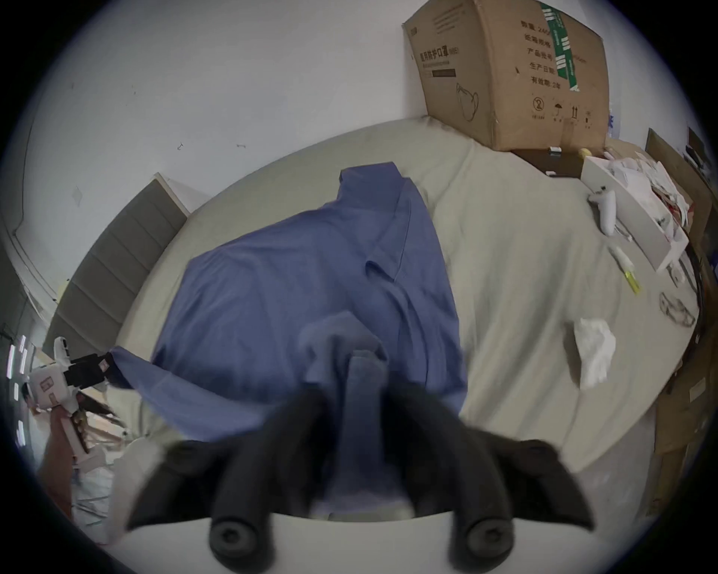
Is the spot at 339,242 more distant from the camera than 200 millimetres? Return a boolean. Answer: true
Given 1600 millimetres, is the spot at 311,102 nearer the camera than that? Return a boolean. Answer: true
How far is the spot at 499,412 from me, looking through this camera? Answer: 135 millimetres
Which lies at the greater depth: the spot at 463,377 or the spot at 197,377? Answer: the spot at 197,377
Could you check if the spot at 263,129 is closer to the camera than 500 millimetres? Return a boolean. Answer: false
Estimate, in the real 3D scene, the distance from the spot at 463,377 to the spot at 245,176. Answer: 1223 millimetres
